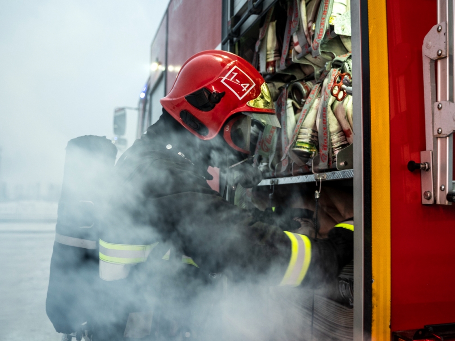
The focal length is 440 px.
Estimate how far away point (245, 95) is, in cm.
129.7
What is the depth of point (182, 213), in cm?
95.9
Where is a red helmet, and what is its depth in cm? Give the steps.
Position in the image: (219, 97)
Endpoints: (173, 84), (276, 118)
Span in pixels = sqrt((276 - 173)^2 + (118 - 84)^2) = 108 px
Physical span: about 31.9 cm
Depth = focal length * physical span / span in pixels = 440 * 31.9 / 108 = 130.0 cm
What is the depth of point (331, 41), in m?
1.388
